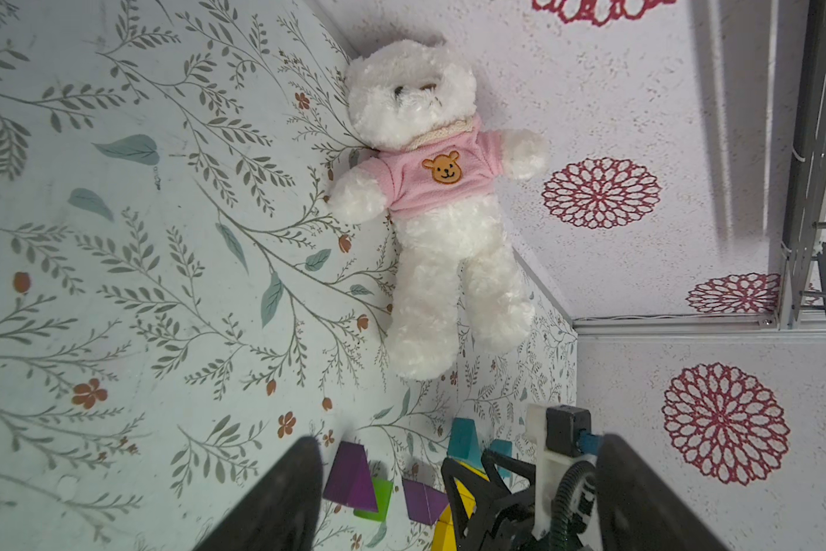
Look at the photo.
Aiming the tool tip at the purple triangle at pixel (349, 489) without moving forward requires 3.6 inches to the left and 8.9 inches down.
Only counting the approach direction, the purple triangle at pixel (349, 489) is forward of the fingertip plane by 5.1 inches.
